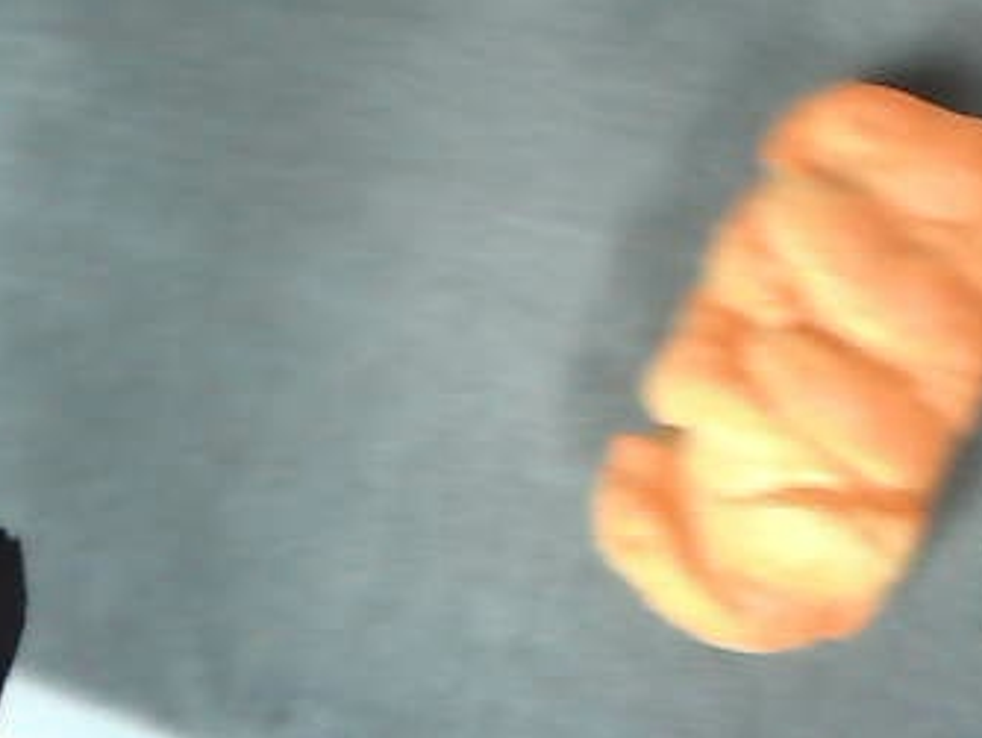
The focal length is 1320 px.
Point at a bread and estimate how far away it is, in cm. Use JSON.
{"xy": [839, 366], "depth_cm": 23.1}
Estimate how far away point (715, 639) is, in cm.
24.2
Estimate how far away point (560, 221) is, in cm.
29.6
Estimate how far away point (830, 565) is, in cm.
22.8
